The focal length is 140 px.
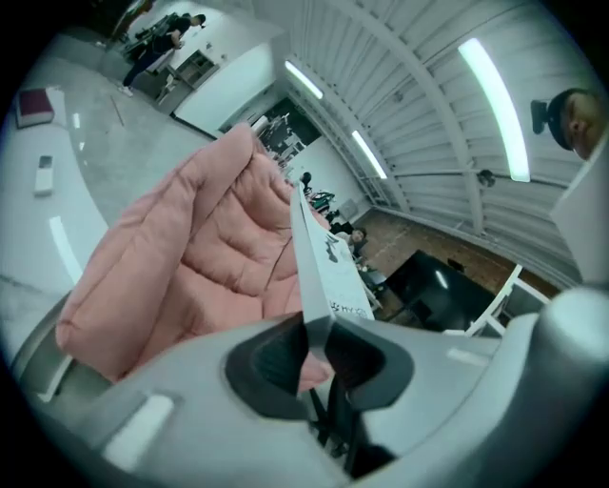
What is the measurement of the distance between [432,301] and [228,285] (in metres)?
1.826

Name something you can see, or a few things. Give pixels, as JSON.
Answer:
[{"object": "pink cushion", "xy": [180, 256]}]

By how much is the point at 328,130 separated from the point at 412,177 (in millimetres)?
2637

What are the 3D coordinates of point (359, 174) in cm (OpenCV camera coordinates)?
(150.4, -203.2, 403.0)

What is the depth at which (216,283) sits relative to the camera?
0.445 m

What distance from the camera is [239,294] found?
1.646 feet

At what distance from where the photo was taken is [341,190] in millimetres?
4325

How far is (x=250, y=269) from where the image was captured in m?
0.541

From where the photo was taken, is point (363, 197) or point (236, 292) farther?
point (363, 197)

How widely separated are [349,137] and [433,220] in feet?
9.340

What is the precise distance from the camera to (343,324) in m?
0.085

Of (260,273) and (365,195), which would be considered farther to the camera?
(365,195)

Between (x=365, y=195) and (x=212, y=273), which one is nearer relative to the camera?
(x=212, y=273)

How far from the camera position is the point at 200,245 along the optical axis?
394mm

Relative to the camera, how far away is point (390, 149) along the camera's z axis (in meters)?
2.396

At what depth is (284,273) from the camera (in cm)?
60.1

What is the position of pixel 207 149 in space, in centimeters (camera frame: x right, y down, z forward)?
(-29.0, -26.2, 31.5)

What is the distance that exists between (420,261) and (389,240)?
4.463 ft
